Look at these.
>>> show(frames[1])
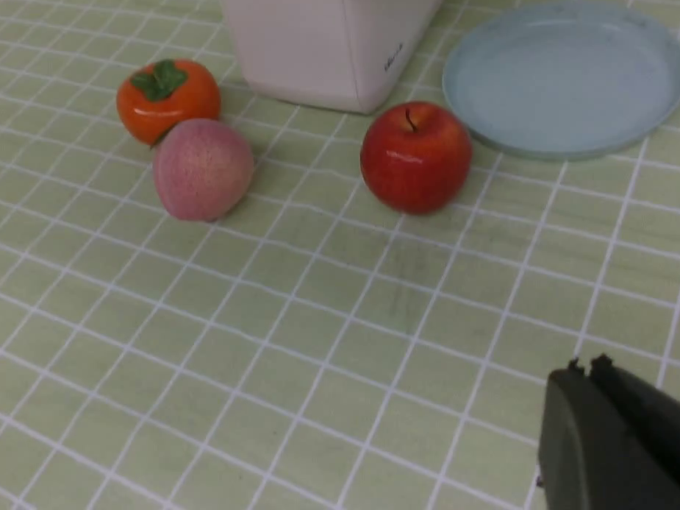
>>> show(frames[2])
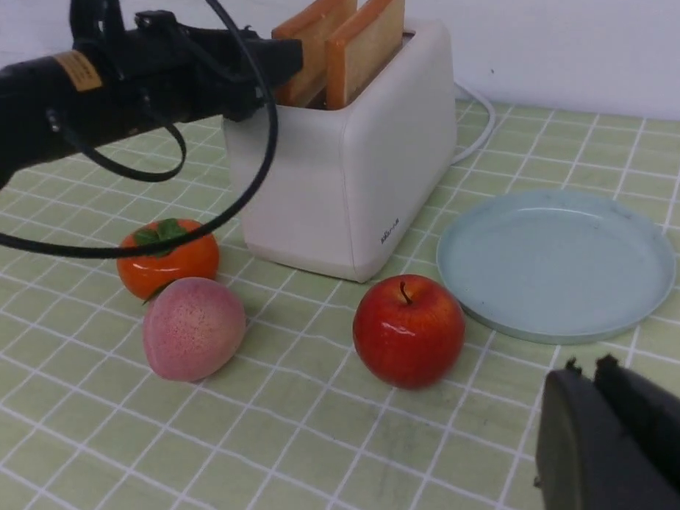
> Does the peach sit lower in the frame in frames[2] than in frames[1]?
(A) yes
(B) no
A
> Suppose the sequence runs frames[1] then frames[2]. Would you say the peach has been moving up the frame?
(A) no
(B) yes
A
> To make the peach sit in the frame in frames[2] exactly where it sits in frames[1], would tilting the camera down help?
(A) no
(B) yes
B
